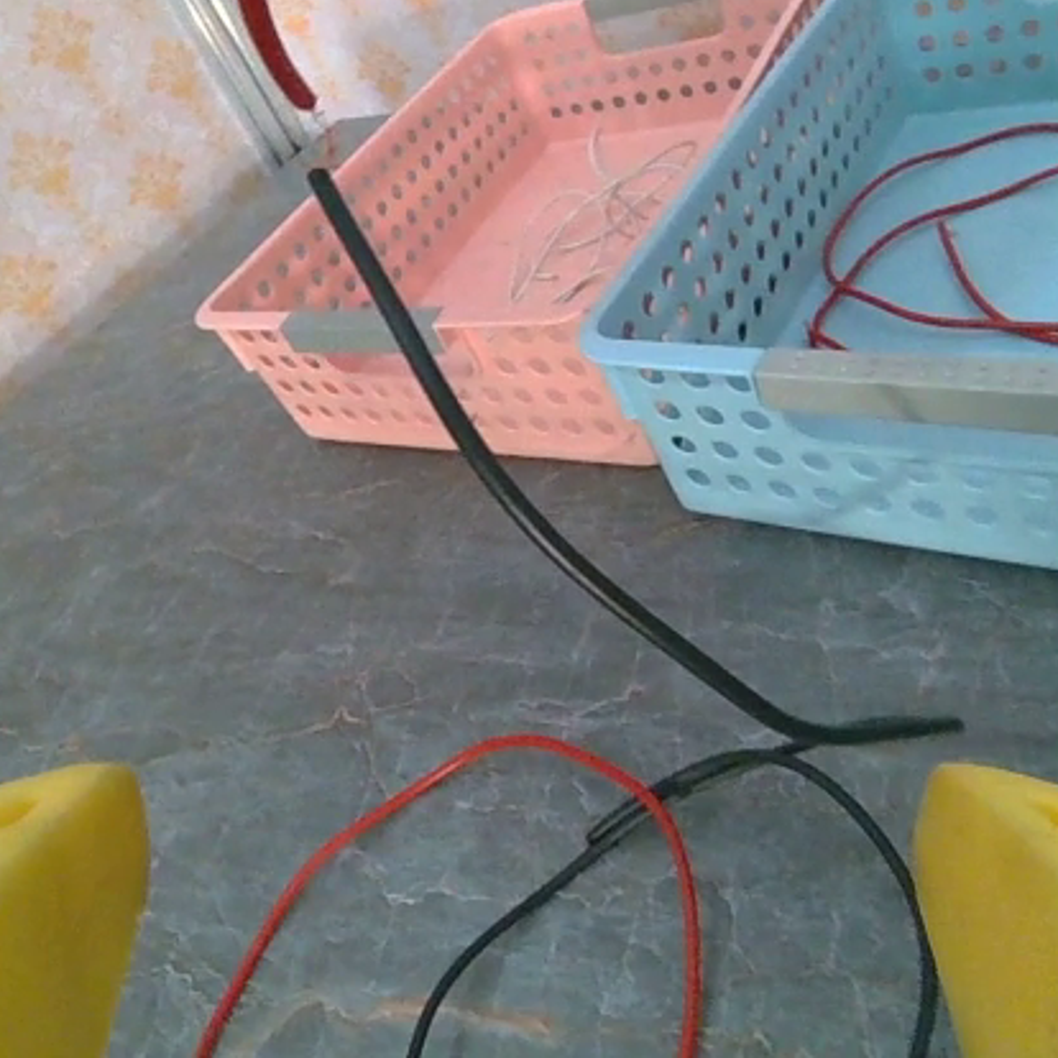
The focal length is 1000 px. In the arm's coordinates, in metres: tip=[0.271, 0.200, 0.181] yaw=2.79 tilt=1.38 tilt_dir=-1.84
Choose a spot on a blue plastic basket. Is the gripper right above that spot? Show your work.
Blue plastic basket: at (992, 445)
Spot straight below the gripper: below the image
Gap right in the image ≈ 0.080 m
Gap up in the image ≈ 0.140 m
Image right, in the arm's axes = (cos(yaw), sin(yaw)) = (cos(2.79), sin(2.79)) = (-0.939, 0.344)
Image up, in the arm's axes = (-sin(yaw), cos(yaw)) = (-0.344, -0.939)
Move = gap right × image right + gap up × image up = 0.080 × (-0.939, 0.344) + 0.140 × (-0.344, -0.939) = (-0.123, -0.104) m
Goal = tip + move = (0.271, 0.200) + (-0.123, -0.104) = (0.148, 0.096) m
Distance to move = √((-0.123)² + (-0.104)²) = 0.161 m
Lined up (within 0.02 m)? 0.161 ≥ 0.02, so no
